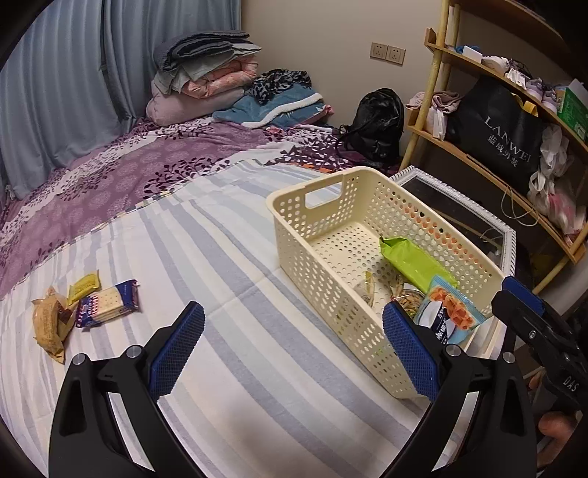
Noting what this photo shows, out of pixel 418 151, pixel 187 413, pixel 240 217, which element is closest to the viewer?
pixel 187 413

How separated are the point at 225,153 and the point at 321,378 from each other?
799mm

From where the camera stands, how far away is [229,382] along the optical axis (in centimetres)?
20.5

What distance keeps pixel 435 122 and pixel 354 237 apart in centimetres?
54.2

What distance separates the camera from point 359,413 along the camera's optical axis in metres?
0.182

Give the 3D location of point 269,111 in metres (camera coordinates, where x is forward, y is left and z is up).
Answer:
(1.019, 0.114, 0.663)

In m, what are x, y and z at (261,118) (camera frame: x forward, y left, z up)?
(1.021, 0.151, 0.622)

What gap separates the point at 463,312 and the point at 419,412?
0.130 m

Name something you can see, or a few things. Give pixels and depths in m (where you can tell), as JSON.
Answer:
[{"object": "light blue snack bag", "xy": [450, 312], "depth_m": 0.183}, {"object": "cream perforated basket", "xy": [294, 221]}, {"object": "green packet", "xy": [411, 259], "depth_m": 0.249}, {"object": "bamboo shelf", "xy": [471, 163], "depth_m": 0.497}, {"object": "small yellow packet", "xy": [85, 284]}, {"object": "cracker packet", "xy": [108, 303], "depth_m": 0.233}]

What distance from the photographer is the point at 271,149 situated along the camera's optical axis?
32.16 inches

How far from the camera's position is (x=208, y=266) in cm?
31.8

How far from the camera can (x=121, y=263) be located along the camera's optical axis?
31.8 cm

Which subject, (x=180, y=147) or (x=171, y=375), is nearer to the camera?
(x=171, y=375)

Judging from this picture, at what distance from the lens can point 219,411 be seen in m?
0.180

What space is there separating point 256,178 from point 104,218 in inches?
18.96

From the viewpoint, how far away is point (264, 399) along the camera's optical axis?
195mm

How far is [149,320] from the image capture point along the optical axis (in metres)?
0.246

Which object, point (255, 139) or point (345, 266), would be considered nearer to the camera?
point (345, 266)
